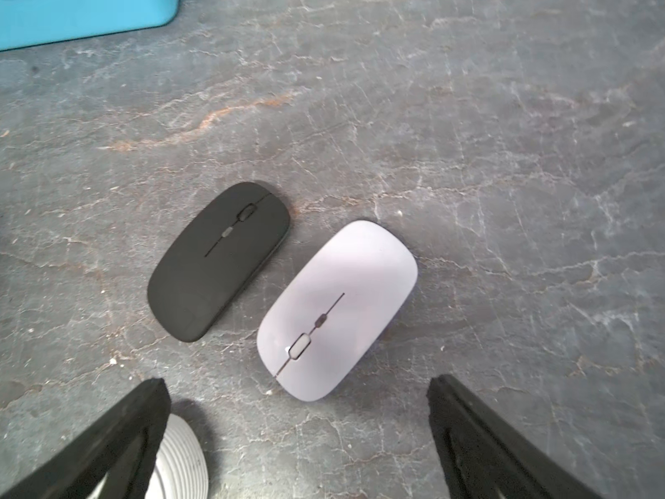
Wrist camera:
From the camera's view, which side of the white mouse @ 327,317 should I push, right or left, to slide it toward the black mouse @ 222,248? Return JSON.
Answer:
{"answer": "right"}
Relative to the black mouse @ 222,248, is the camera's pointing error a leftward one? Return JSON.
Answer:
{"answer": "no"}
